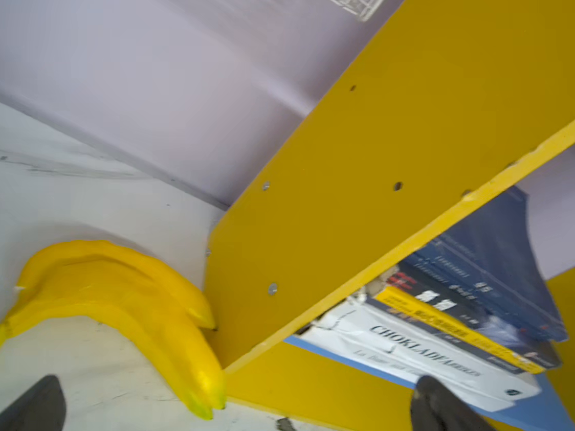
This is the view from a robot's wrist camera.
| forward reach from the jaw tips to the yellow book seen at 392,295 | 11.0 cm |
| fingertip plane to the white book seen at 358,321 | 12.9 cm |
| the white book seen at 358,321 left/right from fingers | right 8.6 cm |
